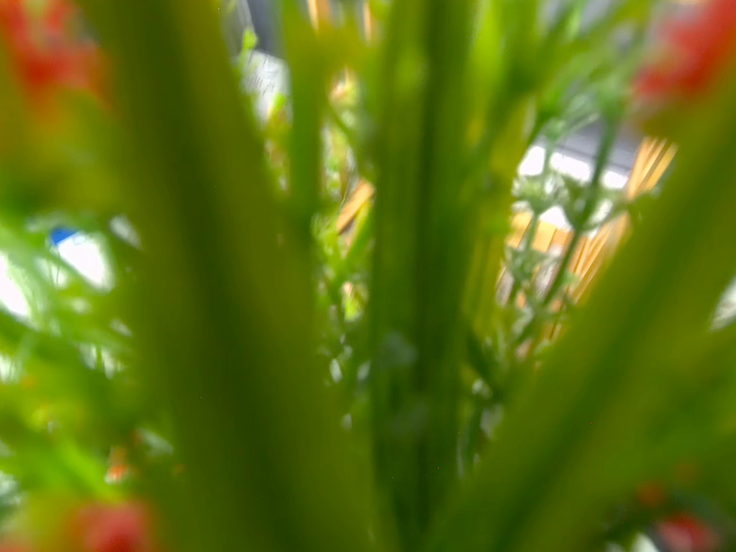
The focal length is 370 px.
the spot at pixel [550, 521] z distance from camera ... 6.5 centimetres
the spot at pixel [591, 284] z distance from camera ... 6.4 centimetres
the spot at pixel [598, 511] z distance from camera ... 6.4 centimetres
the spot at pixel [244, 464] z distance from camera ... 6.0 centimetres
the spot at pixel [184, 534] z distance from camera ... 6.3 centimetres
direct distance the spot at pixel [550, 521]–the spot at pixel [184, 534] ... 6.3 centimetres
